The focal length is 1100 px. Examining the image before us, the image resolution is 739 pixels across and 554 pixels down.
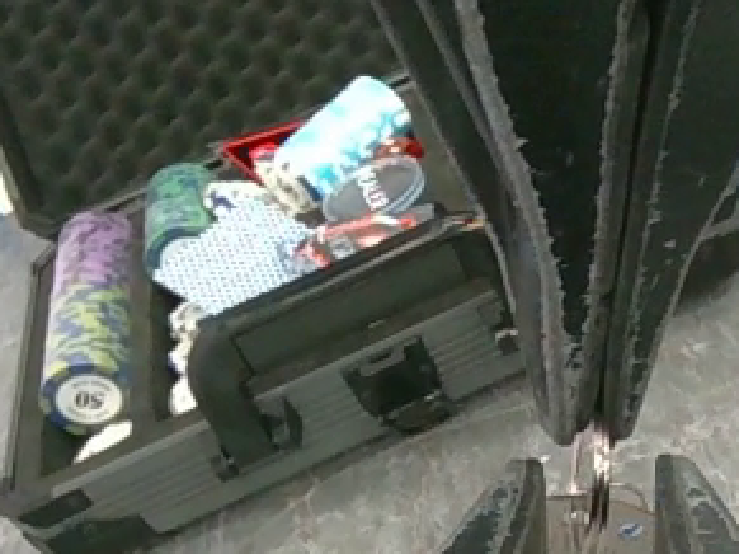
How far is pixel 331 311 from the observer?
43.2 centimetres

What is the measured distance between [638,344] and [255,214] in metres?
0.403

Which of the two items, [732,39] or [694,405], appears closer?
[732,39]

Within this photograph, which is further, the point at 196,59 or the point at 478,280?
the point at 196,59

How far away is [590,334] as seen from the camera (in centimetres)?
13.5

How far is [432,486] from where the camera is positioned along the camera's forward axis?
45.9 cm

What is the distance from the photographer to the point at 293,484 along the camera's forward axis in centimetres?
49.6

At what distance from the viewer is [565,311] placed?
0.131m

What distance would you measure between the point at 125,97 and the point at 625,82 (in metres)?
0.588

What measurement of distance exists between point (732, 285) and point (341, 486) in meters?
0.193

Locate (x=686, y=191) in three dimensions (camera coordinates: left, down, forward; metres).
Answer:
(-0.035, -0.010, 0.119)

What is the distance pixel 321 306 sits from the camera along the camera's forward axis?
0.430 metres

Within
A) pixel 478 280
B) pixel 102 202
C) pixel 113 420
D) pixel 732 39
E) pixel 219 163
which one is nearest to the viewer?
pixel 732 39

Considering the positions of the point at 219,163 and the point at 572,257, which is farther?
the point at 219,163

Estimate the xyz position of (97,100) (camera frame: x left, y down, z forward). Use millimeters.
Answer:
(147, -98, 672)

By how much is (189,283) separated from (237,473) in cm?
9.3

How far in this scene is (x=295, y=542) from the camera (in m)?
0.470

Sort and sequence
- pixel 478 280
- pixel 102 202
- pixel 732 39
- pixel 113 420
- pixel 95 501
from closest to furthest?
pixel 732 39
pixel 478 280
pixel 95 501
pixel 113 420
pixel 102 202

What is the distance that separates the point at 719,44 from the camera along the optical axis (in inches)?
4.06

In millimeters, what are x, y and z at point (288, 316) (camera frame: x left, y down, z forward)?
(28, 15, 429)

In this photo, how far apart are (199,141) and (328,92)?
3.02 inches

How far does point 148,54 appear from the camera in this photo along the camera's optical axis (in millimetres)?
671

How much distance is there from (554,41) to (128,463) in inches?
15.22
